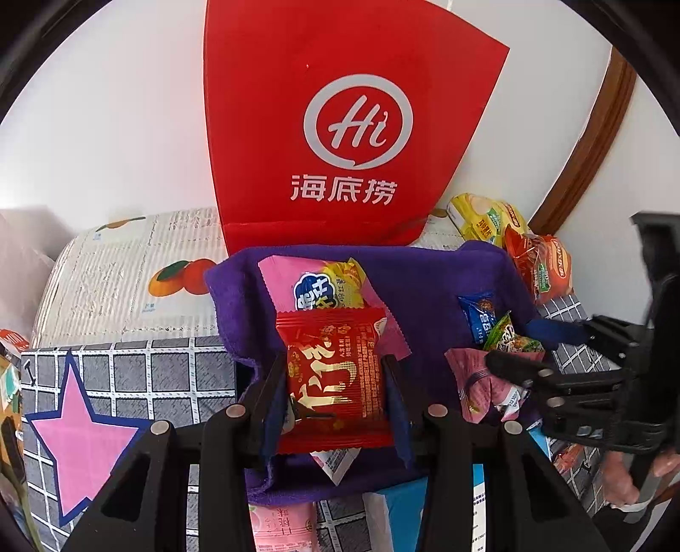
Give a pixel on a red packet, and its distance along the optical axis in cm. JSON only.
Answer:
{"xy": [335, 382], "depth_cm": 10.3}

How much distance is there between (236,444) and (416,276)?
0.819 feet

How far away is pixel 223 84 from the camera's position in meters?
0.116

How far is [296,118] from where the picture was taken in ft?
0.500

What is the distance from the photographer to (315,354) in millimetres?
108

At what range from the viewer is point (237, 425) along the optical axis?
6.9cm

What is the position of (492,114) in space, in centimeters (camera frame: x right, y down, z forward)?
(24.2, -27.6, 27.2)

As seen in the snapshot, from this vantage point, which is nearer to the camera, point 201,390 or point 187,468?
point 187,468

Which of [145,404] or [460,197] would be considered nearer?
[145,404]

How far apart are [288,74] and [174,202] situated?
252 millimetres

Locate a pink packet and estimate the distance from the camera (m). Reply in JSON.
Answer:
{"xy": [480, 391], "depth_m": 0.179}

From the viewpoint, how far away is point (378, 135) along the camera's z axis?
17.3cm

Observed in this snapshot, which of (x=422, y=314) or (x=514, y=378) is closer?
(x=514, y=378)

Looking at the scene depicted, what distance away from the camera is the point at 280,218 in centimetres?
23.5

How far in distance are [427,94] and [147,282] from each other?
31.8 centimetres

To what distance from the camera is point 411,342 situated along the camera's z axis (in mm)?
238

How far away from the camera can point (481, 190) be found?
40.6cm

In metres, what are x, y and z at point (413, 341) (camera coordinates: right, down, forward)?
(0.076, 0.045, 0.239)

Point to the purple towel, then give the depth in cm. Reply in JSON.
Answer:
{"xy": [425, 292], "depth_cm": 27.2}

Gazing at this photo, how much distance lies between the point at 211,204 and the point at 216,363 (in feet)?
0.734
